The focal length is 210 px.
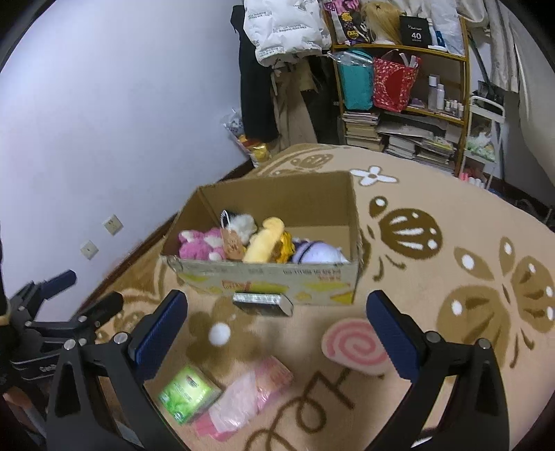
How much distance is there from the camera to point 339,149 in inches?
22.71

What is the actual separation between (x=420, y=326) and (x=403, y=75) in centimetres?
97.0

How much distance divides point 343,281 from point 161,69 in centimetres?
123.8

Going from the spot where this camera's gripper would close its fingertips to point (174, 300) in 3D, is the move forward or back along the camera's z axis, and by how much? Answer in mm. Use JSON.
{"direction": "back", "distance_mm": 40}

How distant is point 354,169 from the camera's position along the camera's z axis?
47.0cm

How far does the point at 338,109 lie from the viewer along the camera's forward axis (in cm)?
107.0

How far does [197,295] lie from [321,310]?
0.198 m

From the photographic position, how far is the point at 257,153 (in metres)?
1.229

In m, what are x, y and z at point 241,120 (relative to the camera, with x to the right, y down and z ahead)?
(-0.210, -0.637, 1.116)

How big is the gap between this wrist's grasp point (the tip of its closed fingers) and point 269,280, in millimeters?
107

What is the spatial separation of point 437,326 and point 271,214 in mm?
312

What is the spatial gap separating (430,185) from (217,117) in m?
1.164

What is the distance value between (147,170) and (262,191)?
957 millimetres

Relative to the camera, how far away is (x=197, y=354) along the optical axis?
0.827 ft

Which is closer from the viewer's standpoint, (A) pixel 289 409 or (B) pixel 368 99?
(A) pixel 289 409

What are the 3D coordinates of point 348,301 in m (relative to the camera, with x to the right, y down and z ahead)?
(0.092, 0.092, 0.254)

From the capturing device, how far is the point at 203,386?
0.191 meters

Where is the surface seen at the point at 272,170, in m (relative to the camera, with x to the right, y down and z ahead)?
(-0.015, -0.166, 0.577)

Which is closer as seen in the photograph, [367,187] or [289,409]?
[289,409]

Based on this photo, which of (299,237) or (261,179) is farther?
(299,237)

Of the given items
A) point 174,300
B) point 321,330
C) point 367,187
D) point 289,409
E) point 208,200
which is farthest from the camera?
point 367,187

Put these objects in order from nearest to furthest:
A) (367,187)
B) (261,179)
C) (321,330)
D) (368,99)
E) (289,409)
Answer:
(289,409) → (321,330) → (261,179) → (367,187) → (368,99)

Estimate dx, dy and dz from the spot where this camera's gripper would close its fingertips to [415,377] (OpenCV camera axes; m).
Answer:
(0.047, 0.014, -0.080)

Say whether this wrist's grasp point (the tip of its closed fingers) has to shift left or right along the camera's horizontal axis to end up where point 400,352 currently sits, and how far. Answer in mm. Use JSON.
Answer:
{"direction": "right", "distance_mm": 47}

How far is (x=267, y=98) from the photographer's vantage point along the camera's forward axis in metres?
0.971

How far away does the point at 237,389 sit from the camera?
0.200 m

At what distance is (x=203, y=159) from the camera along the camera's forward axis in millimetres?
1185
